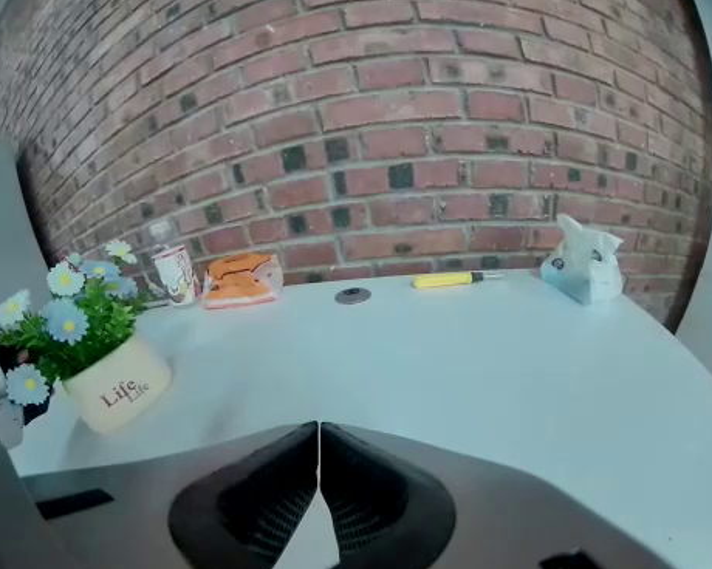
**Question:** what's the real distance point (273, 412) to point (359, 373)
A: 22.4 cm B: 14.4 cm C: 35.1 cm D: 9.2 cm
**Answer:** D

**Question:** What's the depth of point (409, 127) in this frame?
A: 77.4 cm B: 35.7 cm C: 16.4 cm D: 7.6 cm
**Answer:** B

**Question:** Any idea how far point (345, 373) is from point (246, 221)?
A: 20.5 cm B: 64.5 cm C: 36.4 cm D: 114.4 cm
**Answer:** C

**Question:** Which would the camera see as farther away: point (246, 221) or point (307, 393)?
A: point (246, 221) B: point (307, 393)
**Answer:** A

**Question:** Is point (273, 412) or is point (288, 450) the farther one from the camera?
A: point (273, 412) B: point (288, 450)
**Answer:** A

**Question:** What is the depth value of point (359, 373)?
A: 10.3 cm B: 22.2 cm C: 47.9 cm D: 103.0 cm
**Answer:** B

